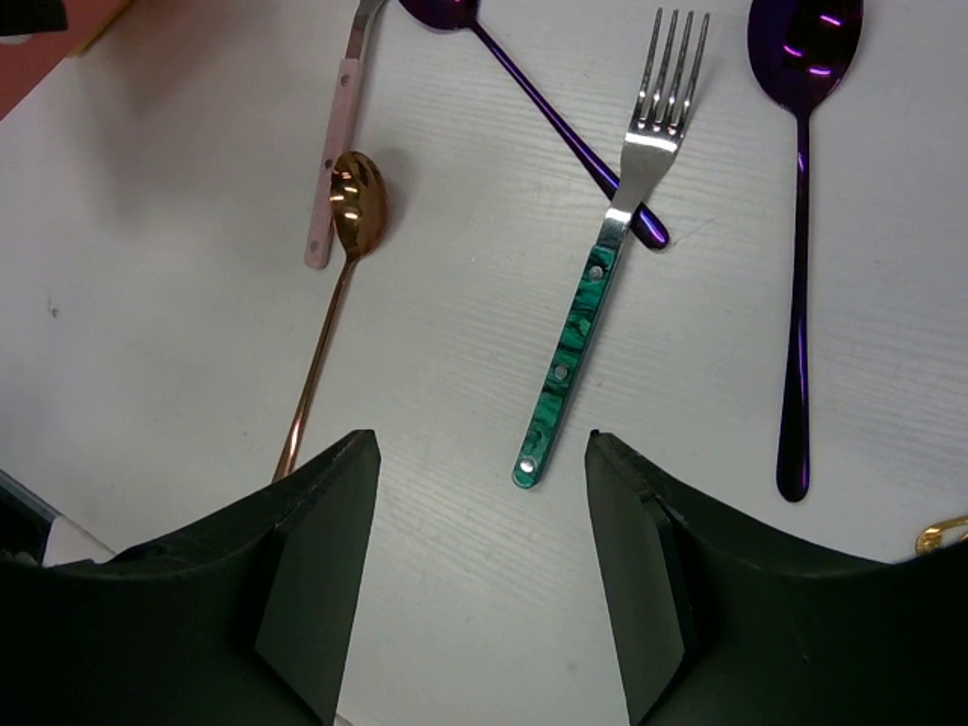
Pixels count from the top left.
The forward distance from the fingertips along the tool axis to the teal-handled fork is 16.7 cm.
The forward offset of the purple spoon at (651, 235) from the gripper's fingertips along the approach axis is 12.8 cm.
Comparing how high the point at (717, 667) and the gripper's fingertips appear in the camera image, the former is lower.
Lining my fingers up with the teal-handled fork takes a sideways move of 7.7 cm to the right.
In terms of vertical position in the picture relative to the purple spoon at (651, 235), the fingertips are further down.
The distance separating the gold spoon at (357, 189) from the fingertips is 19.2 cm.
